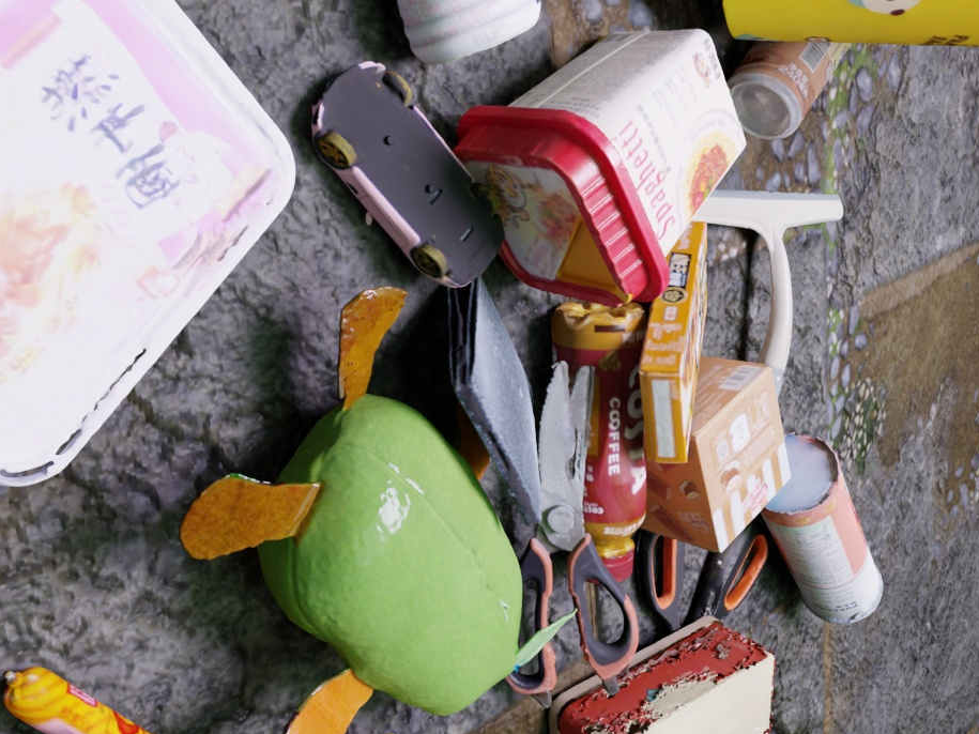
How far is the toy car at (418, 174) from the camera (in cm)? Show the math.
Edge pixels: (335, 77), (475, 280)
Real size across the line of sight ≈ 12.4 cm
Apparent size = √((475 − 335)² + (280 − 77)²) = 247 px
Focal length ≈ 980 px
Distance from the camera = focal length × real size ÷ apparent size = 980 × 12.4 ÷ 247 = 49.2 cm
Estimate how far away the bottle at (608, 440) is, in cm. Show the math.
Edge pixels: (622, 305), (620, 580)
Real size across the line of sight ≈ 17.2 cm
Apparent size = √((622 − 620)² + (580 − 305)²) = 275 px
Distance from the camera = focal length × real size ÷ apparent size = 980 × 17.2 ÷ 275 = 61.3 cm
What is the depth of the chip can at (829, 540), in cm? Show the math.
Edge pixels: (786, 435), (854, 622)
Real size across the line of sight ≈ 16.1 cm
Apparent size = √((854 − 786)² + (622 − 435)²) = 199 px
Distance from the camera = focal length × real size ÷ apparent size = 980 × 16.1 ÷ 199 = 79.3 cm
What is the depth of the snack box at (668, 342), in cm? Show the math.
Edge pixels: (686, 229), (657, 462)
Real size across the line of sight ≈ 14.7 cm
Apparent size = √((686 − 657)² + (462 − 229)²) = 235 px
Distance from the camera = focal length × real size ÷ apparent size = 980 × 14.7 ÷ 235 = 61.3 cm
